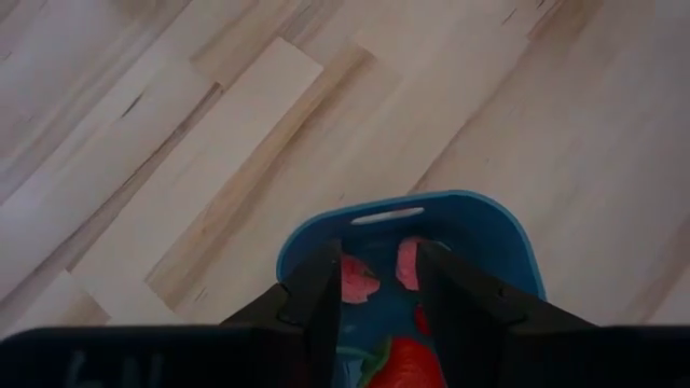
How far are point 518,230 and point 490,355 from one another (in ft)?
0.288

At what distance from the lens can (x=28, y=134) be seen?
241mm

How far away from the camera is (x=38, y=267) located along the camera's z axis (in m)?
0.222

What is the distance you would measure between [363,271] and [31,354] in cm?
16.1

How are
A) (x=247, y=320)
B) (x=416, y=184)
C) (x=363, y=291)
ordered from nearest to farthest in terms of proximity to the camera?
1. (x=247, y=320)
2. (x=363, y=291)
3. (x=416, y=184)

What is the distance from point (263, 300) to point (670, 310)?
0.222m

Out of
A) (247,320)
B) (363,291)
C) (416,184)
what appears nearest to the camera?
(247,320)

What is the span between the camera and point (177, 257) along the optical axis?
214 millimetres

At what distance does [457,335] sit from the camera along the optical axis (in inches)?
3.03

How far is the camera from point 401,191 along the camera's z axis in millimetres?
207

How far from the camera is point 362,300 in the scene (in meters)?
0.185

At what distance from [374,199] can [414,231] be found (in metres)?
0.033

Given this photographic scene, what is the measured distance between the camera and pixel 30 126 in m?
0.242

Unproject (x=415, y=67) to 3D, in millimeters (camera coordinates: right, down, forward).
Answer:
(43, -82, 221)

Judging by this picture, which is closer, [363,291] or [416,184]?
[363,291]

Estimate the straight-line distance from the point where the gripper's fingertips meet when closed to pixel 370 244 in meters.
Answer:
0.087

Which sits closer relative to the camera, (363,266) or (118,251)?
(363,266)

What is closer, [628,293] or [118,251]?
[628,293]

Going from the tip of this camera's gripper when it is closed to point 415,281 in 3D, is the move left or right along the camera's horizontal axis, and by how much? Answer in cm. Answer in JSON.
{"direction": "right", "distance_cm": 2.6}

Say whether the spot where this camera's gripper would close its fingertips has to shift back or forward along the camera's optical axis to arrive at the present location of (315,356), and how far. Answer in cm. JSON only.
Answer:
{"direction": "back", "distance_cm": 4.4}

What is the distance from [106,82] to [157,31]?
0.051 meters

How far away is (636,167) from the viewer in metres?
0.196

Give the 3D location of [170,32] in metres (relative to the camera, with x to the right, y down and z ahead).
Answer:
(-0.124, -0.116, 0.244)

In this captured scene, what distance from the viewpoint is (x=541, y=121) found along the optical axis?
0.206 metres

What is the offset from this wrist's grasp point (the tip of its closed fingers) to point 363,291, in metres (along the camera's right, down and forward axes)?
(-0.001, 0.030, 0.074)

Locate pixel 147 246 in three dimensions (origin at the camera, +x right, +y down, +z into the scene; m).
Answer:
(-0.125, 0.030, 0.217)

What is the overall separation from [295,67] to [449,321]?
196 millimetres
